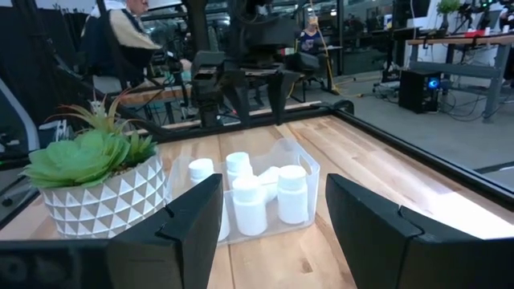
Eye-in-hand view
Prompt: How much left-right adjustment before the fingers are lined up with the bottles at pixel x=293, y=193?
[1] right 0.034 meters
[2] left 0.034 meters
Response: [1]

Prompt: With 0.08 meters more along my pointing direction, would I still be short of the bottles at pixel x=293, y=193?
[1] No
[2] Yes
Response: [2]

